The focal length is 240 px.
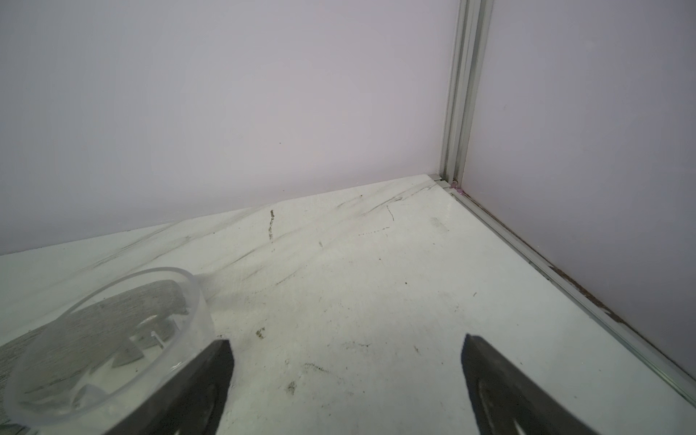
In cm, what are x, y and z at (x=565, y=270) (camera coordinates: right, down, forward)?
(25.5, 6.5, 28.1)

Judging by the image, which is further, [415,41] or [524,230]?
[415,41]

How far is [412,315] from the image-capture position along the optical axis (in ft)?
0.73

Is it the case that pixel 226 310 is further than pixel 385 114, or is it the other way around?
pixel 385 114

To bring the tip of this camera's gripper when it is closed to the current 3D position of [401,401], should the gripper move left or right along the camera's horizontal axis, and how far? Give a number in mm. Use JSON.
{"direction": "right", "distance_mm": 42}

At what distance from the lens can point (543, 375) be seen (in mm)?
178

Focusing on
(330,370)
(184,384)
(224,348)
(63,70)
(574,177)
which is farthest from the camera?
(63,70)

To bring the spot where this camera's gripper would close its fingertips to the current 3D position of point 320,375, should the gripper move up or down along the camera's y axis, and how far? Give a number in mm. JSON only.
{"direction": "down", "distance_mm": 69}

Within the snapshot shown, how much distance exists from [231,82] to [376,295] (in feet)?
1.04

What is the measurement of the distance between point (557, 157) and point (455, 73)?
190 millimetres

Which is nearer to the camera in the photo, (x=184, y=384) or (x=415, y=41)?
(x=184, y=384)

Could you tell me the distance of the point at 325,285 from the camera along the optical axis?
259 mm

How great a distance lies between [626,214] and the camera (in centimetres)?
22.4

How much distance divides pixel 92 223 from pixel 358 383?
18.08 inches

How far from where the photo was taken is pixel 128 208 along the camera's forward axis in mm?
378

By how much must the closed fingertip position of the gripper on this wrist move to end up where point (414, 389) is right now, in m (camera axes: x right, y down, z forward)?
(0.053, 0.071, 0.083)

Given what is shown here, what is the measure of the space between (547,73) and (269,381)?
39.6 centimetres

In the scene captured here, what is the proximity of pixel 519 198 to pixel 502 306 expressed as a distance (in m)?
0.17

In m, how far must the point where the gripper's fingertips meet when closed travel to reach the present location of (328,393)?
0.11

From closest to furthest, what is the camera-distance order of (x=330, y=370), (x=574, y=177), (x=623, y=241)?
(x=330, y=370), (x=623, y=241), (x=574, y=177)

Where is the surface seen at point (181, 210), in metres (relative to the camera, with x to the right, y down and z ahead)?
(-0.263, -0.001, 0.395)

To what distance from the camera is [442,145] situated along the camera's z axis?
0.44 m

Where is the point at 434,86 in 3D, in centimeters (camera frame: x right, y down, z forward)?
(14.6, -18.7, 39.3)

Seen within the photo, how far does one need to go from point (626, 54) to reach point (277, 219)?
1.302ft

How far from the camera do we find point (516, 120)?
31.7cm

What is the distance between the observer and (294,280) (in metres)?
0.27

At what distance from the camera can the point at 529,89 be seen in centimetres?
29.2
